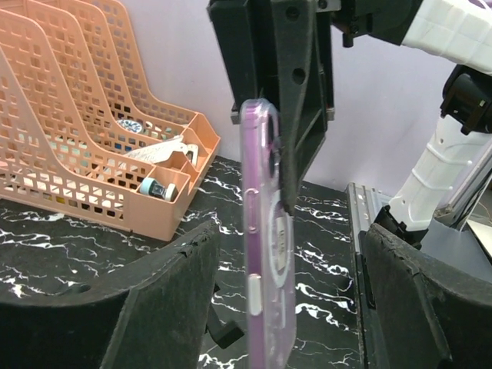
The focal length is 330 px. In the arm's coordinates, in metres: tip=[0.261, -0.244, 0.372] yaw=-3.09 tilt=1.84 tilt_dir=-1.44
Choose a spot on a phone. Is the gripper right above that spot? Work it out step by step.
Phone: at (267, 219)
Where the gripper would land: (272, 276)
Error right in the picture: about -0.009 m
Error up in the picture: about 0.016 m
Picture right, in the arm's axes = (cos(yaw), sin(yaw)) = (cos(-3.09), sin(-3.09)) = (-0.999, -0.052)
Picture up, in the arm's axes = (-sin(yaw), cos(yaw)) = (0.052, -0.999)
Move = error right * picture right + error up * picture up = -0.009 * (-0.999, -0.052) + 0.016 * (0.052, -0.999) = (0.010, -0.016) m
New position = tip + move = (0.261, -0.244) + (0.010, -0.016) = (0.271, -0.260) m
Length of the move = sqrt(0.010^2 + (-0.016)^2) = 0.019 m
Lined up (within 0.02 m)? 0.019 < 0.02, so yes
